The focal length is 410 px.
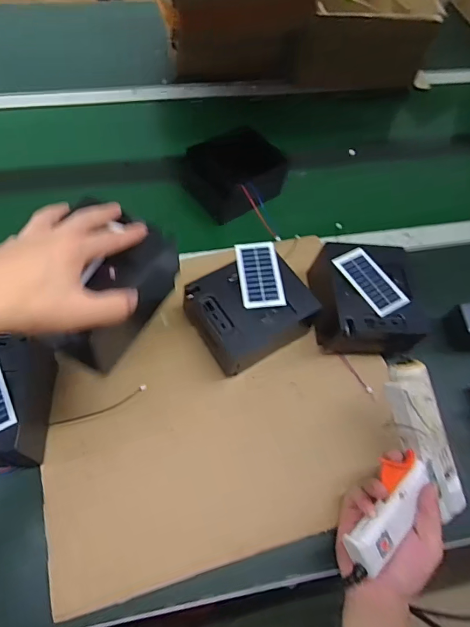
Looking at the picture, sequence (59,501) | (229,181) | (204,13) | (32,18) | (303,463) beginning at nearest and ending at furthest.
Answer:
(59,501) → (303,463) → (229,181) → (204,13) → (32,18)

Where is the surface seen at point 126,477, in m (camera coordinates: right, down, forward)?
(-0.125, 0.188, 0.469)

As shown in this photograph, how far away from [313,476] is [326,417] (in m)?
0.073

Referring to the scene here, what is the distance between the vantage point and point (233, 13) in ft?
2.618

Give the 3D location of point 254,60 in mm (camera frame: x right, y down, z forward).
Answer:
(37, -532, 856)

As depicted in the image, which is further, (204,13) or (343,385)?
(204,13)

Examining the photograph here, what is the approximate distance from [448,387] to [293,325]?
0.805ft

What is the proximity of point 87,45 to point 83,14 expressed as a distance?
0.069m

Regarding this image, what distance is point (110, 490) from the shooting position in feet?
1.507

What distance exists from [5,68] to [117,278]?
3.313 feet

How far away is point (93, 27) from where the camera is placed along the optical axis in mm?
1026

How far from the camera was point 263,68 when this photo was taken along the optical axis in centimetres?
86.6

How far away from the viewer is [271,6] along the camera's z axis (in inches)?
30.27

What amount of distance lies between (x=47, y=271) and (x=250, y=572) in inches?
14.52

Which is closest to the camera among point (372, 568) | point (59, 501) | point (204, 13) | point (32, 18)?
point (372, 568)

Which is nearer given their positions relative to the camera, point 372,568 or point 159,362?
point 372,568

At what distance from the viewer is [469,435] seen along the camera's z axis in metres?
0.561

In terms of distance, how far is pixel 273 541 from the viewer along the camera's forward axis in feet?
1.504

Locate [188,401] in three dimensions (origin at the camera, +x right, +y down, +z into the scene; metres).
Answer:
(-0.061, 0.112, 0.522)

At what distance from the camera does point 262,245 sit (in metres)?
0.556

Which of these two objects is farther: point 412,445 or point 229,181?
point 229,181

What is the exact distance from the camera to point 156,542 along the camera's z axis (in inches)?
17.39

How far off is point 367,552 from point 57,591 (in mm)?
306
